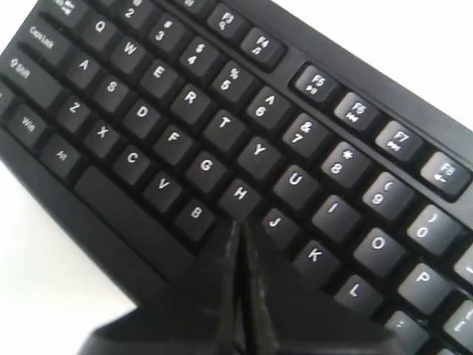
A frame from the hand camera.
1. what move, relative to the hand itself, reaches the keyboard at [158, 118]
1.4in to the left; 1.4in up; 2.3in forward
